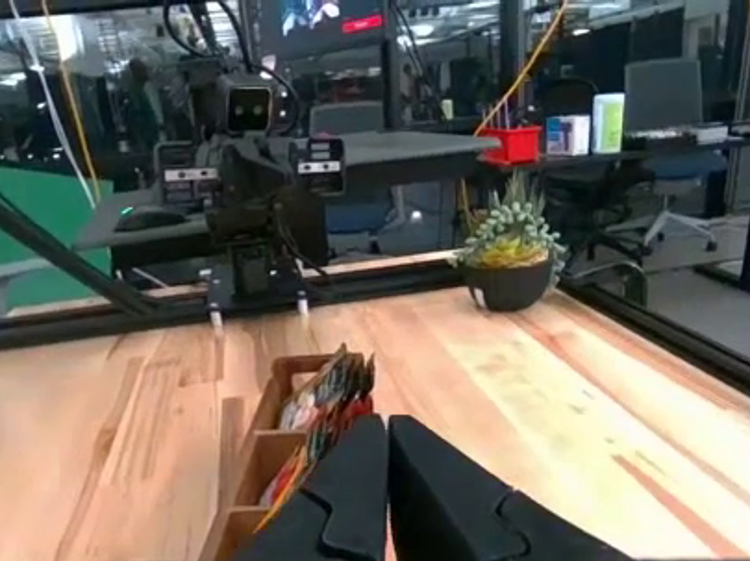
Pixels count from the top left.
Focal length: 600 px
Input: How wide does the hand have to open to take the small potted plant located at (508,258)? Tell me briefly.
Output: Approximately 10.8 cm.
